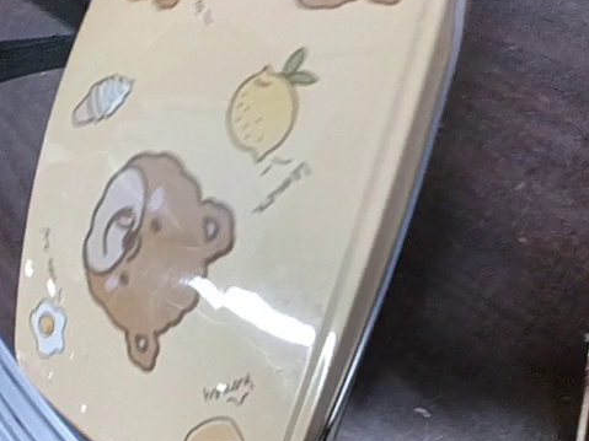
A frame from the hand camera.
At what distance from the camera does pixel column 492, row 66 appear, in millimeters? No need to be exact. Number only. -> 119
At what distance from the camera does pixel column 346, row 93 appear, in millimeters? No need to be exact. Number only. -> 83
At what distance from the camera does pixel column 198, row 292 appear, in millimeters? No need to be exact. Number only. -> 95
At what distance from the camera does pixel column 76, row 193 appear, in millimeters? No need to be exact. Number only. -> 114
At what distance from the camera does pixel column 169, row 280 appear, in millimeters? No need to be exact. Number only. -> 99
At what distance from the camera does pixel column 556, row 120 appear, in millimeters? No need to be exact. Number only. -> 111
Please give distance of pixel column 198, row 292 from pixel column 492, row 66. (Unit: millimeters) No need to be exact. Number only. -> 112
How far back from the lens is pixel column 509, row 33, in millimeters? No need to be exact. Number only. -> 117
